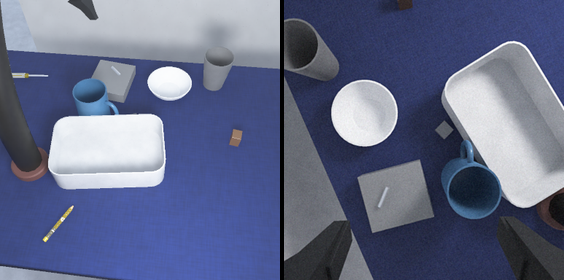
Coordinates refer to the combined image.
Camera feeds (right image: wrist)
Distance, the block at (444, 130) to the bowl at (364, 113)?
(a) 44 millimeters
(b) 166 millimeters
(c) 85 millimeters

b

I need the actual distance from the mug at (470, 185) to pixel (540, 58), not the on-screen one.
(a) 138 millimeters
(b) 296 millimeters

b

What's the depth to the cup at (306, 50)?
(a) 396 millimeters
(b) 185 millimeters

a

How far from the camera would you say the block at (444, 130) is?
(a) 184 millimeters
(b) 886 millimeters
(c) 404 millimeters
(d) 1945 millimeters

c

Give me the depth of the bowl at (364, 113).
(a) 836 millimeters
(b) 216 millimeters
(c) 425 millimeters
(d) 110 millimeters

c

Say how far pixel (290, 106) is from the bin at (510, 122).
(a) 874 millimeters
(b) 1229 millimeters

a

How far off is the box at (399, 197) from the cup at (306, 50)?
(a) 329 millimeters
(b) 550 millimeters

a

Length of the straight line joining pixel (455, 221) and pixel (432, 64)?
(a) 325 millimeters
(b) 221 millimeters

a

